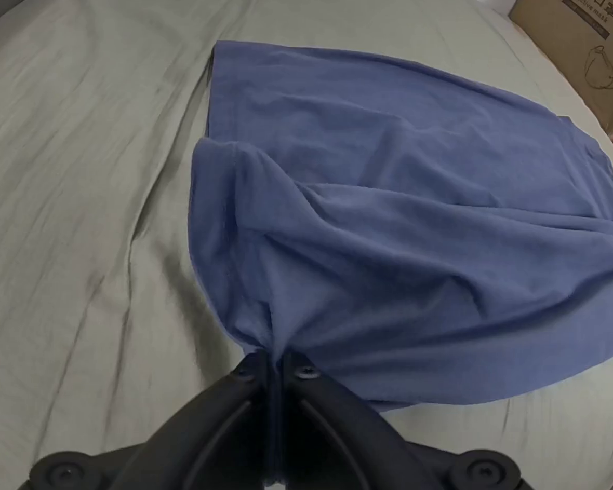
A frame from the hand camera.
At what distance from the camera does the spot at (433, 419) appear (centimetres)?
15.5 cm
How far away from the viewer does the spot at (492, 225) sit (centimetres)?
18.8 cm
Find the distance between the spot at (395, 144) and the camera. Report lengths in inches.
8.1 in
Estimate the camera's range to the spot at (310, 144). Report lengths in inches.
7.6 in
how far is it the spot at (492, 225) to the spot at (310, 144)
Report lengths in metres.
0.142 m
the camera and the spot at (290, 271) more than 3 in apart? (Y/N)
Y
